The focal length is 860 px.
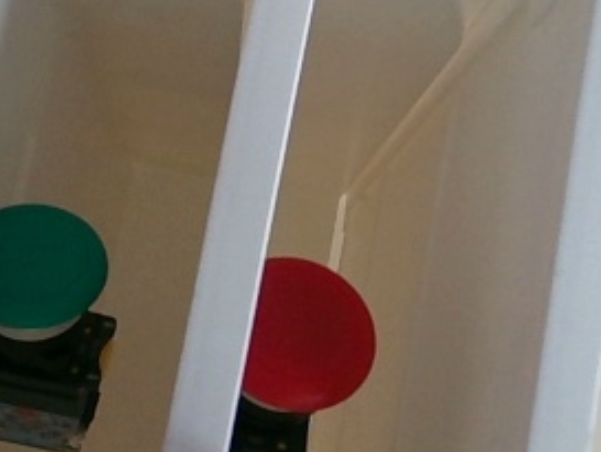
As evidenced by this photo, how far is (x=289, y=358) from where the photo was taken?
0.607ft

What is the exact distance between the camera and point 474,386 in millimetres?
191

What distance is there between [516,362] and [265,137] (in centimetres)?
6.6

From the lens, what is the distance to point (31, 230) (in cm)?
21.0

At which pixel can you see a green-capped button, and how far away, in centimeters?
[29,272], 20.5 centimeters

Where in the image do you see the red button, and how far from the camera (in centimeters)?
(307,334), 18.8 centimeters

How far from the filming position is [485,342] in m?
0.190

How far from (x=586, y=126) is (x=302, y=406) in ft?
0.263

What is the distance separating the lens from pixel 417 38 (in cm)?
23.9

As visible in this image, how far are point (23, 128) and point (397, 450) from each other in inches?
5.33

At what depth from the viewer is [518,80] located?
207 millimetres

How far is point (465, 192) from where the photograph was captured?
0.228m

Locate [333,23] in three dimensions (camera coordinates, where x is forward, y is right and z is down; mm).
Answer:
(238, 9, -55)

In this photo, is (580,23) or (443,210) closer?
(580,23)

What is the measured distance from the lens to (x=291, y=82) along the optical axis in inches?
6.58

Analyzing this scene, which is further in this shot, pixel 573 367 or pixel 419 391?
pixel 419 391

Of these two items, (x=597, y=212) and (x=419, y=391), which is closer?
(x=597, y=212)

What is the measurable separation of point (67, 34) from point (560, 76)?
5.55 inches

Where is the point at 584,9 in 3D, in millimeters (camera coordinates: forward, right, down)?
(177, 56, -43)
